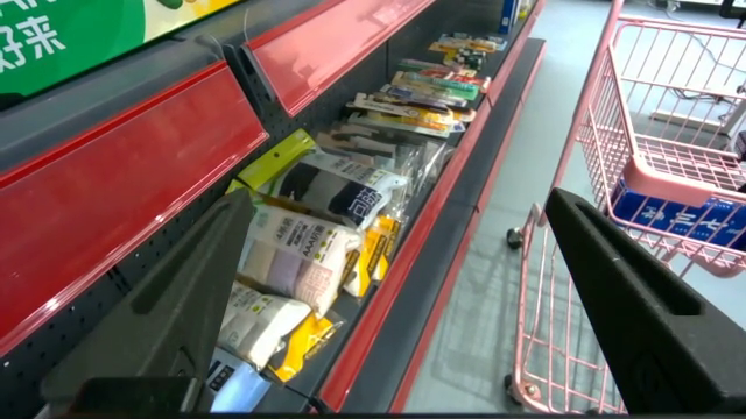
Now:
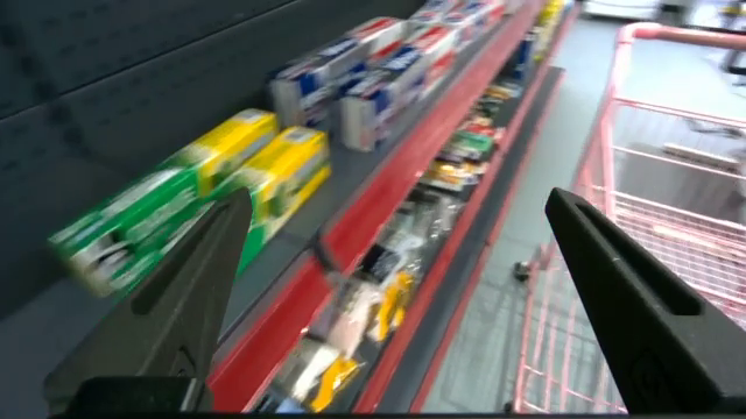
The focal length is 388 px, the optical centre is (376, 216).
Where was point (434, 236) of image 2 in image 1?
[419, 182]
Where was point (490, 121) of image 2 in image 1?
[475, 73]
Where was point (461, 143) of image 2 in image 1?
[446, 93]
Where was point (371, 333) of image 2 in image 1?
[349, 287]
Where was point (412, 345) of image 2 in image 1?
[398, 317]
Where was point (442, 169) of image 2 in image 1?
[427, 116]
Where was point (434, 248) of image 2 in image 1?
[420, 197]
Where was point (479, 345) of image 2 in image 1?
[472, 317]
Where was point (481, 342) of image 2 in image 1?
[474, 314]
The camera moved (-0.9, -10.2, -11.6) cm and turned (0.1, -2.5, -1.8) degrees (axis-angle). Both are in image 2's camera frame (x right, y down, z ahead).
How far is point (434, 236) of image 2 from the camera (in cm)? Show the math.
In image 1: (419, 182)
Lens distortion: small
With the camera's turn undone = (419, 182) rotated by (-0.1, 2.5, 1.8) degrees = (437, 184)
Parallax in y = 184 − 236 = -52 px
Pixels from centre = 184 − 216 = -32 px
Depth = (focal length × move down − pixels from centre × move ahead) ÷ parallax = (388 × (-10.2) − (-32) × (-11.6)) ÷ (-52) = (-3957.6 − 371.2) ÷ (-52) = -4328.8 ÷ (-52) = 83.2 cm
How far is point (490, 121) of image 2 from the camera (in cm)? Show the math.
In image 1: (475, 73)
Lens distortion: small
With the camera's turn undone = (475, 73) rotated by (-0.1, 2.5, 1.8) degrees = (498, 75)
Parallax in y = 75 − 121 = -46 px
Pixels from centre = 75 − 216 = -141 px
Depth = (focal length × move down − pixels from centre × move ahead) ÷ parallax = (388 × (-10.2) − (-141) × (-11.6)) ÷ (-46) = (-3957.6 − 1635.6) ÷ (-46) = -5593.2 ÷ (-46) = 121.6 cm
